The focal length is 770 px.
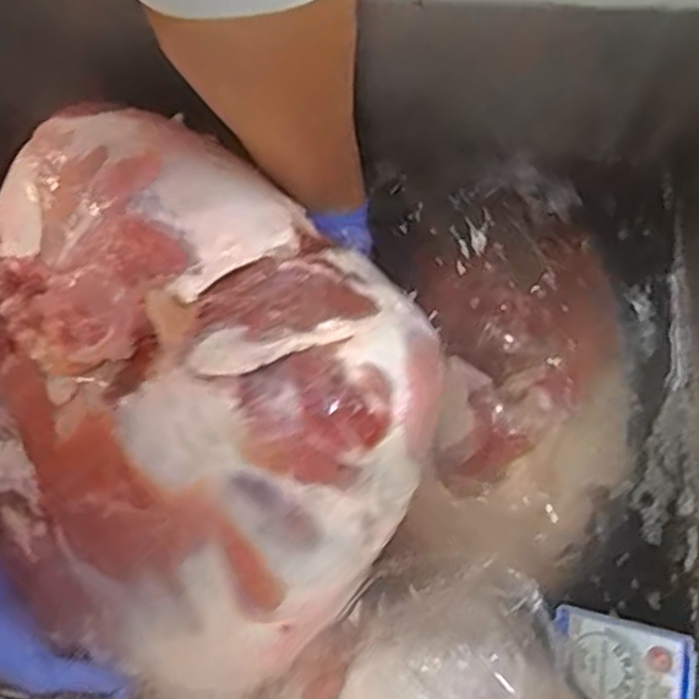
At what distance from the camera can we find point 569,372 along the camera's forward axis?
50.0cm

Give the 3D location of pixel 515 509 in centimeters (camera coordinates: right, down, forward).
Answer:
(10.4, 10.0, 48.1)

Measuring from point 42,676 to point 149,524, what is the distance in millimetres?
128

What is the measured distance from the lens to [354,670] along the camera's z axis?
41.9 cm

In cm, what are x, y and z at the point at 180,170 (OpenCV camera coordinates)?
(-9.2, -9.8, 42.4)

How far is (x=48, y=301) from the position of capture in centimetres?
41.1

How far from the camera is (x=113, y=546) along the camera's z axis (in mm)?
417

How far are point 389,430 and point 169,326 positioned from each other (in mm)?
120

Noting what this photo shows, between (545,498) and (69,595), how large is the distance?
0.964 feet

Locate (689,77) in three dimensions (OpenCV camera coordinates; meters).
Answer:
(0.197, -0.157, 0.454)

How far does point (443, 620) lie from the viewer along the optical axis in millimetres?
430

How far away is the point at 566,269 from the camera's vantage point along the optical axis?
19.97 inches

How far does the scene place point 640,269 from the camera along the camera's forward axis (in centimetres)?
51.4

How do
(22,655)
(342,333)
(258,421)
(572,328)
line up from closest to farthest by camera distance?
(258,421) < (342,333) < (22,655) < (572,328)

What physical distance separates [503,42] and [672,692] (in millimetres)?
418

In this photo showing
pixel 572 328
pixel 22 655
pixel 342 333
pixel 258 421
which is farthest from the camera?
pixel 572 328

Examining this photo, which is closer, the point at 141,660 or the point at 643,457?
the point at 141,660

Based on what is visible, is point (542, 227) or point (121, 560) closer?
point (121, 560)

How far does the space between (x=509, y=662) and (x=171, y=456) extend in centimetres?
21.8

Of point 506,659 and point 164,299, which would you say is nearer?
point 164,299

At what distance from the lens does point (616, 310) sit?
506mm

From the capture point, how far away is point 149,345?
40.2cm

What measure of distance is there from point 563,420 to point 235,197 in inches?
9.73
